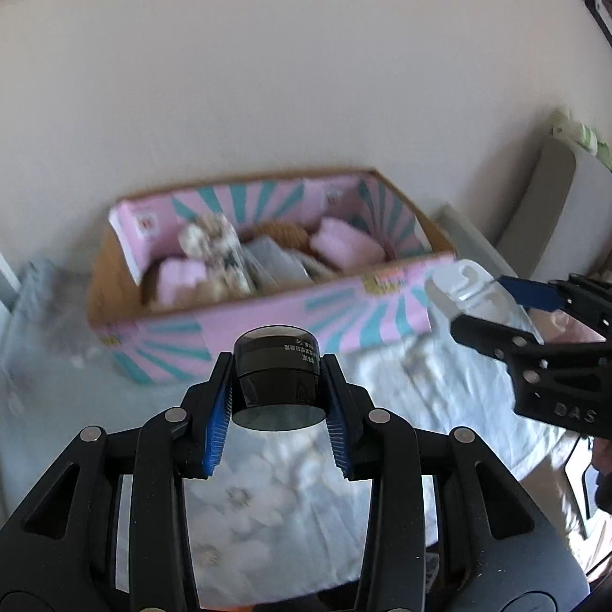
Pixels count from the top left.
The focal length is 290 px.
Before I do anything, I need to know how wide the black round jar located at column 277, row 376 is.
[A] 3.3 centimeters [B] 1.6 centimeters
A
